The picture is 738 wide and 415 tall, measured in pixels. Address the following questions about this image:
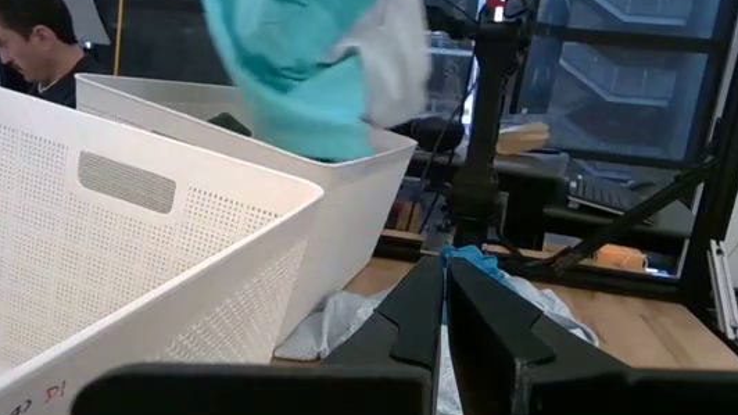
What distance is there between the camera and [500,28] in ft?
2.179

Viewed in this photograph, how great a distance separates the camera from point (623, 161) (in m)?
2.570

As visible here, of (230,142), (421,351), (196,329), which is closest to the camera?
(421,351)

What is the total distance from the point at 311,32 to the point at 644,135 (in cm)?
268.2

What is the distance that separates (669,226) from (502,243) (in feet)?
1.267

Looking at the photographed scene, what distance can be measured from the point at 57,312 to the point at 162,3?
297.1 centimetres

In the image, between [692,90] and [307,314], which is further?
[692,90]

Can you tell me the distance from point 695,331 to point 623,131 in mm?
2266

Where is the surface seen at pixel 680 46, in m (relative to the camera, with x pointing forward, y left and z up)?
(2.390, -1.738, 0.898)

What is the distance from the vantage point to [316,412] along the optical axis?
3.6 cm

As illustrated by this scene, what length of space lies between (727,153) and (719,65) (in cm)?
236.7

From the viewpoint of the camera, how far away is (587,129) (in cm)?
257.9

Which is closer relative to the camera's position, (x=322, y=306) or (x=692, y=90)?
(x=322, y=306)

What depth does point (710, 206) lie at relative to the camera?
0.654 m

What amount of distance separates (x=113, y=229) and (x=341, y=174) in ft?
0.619

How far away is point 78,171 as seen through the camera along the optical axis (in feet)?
1.090

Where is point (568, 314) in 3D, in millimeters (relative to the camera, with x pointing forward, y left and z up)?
(626, -283, -152)

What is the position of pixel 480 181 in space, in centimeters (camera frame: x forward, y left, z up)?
(71.5, -18.0, 4.2)

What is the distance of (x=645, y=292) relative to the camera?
0.714 meters

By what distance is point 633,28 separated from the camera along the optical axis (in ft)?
7.922

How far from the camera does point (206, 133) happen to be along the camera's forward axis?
405mm

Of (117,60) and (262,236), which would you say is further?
(117,60)

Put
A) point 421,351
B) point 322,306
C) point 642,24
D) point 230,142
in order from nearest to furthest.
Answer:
point 421,351 → point 230,142 → point 322,306 → point 642,24
